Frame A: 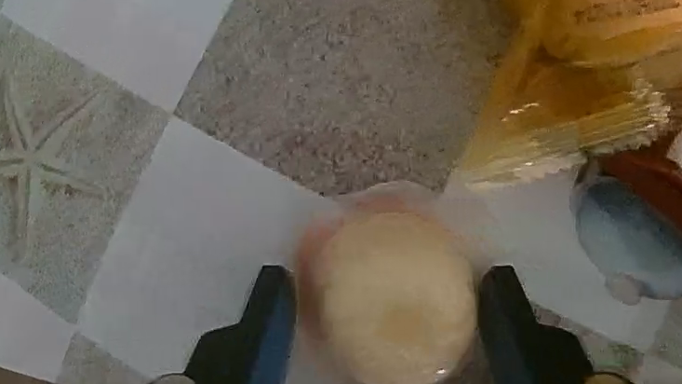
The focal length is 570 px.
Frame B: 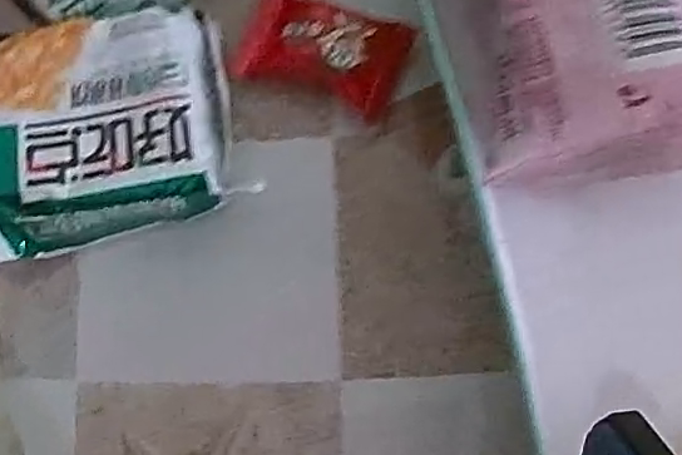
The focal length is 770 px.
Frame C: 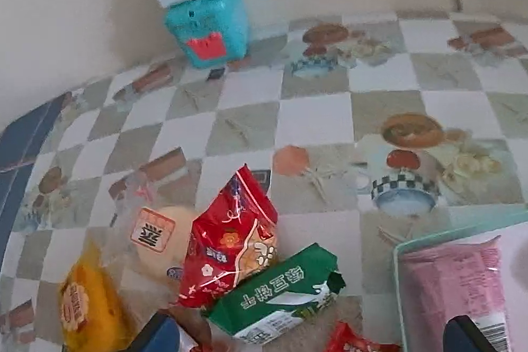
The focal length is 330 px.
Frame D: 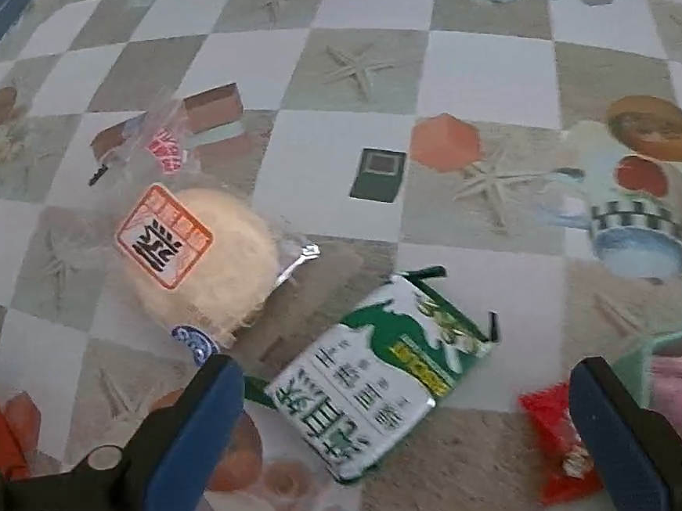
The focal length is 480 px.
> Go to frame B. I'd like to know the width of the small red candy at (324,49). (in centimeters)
I'd put it at 2.4 cm.
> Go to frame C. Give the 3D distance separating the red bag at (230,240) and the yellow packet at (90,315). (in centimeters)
I'd say 12.6 cm.
